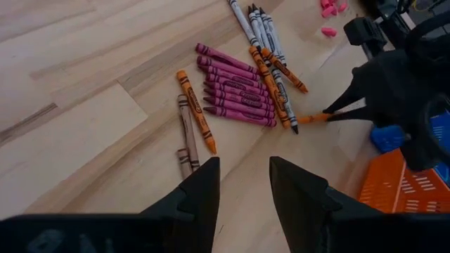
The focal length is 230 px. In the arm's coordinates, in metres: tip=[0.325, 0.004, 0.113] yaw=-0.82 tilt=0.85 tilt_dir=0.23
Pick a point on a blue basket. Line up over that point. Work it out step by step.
Blue basket: pixel (387, 136)
Going straight down, the gripper lands at: (173, 190)
Offset right in the picture ≈ 0.312 m
Offset up in the picture ≈ 0.089 m
Picture right, in the arm's axes = (cos(yaw), sin(yaw)) = (cos(-0.82), sin(-0.82)) = (0.682, -0.731)
Picture up, in the arm's axes = (-sin(yaw), cos(yaw)) = (0.731, 0.682)
Move = offset right × picture right + offset up × picture up = 0.312 × (0.682, -0.731) + 0.089 × (0.731, 0.682) = (0.278, -0.167) m
Goal = tip + move = (0.325, 0.004) + (0.278, -0.167) = (0.603, -0.163) m
Distance to move = √(0.278² + (-0.167)²) = 0.324 m
Lined up before the move (within 0.02 m)? 0.324 ≥ 0.02, so no
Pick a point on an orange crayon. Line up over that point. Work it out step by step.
Orange crayon: pixel (268, 55)
Going straight down, the gripper lands at: (173, 190)
Offset right in the picture ≈ 0.103 m
Offset up in the picture ≈ 0.171 m
Picture right, in the arm's axes = (cos(yaw), sin(yaw)) = (cos(-0.82), sin(-0.82)) = (0.682, -0.731)
Picture up, in the arm's axes = (-sin(yaw), cos(yaw)) = (0.731, 0.682)
Move = offset right × picture right + offset up × picture up = 0.103 × (0.682, -0.731) + 0.171 × (0.731, 0.682) = (0.195, 0.041) m
Goal = tip + move = (0.325, 0.004) + (0.195, 0.041) = (0.520, 0.045) m
Distance to move = √(0.195² + 0.041²) = 0.199 m
Lined up before the move (within 0.02 m)? 0.199 ≥ 0.02, so no
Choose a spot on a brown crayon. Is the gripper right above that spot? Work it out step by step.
Brown crayon: pixel (183, 104)
Going straight down, the gripper lands at: (173, 190)
Offset right in the picture ≈ 0.001 m
Offset up in the picture ≈ 0.082 m
Picture right, in the arm's axes = (cos(yaw), sin(yaw)) = (cos(-0.82), sin(-0.82)) = (0.682, -0.731)
Picture up, in the arm's axes = (-sin(yaw), cos(yaw)) = (0.731, 0.682)
Move = offset right × picture right + offset up × picture up = 0.001 × (0.682, -0.731) + 0.082 × (0.731, 0.682) = (0.061, 0.055) m
Goal = tip + move = (0.325, 0.004) + (0.061, 0.055) = (0.386, 0.059) m
Distance to move = √(0.061² + 0.055²) = 0.082 m
Lined up (within 0.02 m)? 0.082 ≥ 0.02, so no
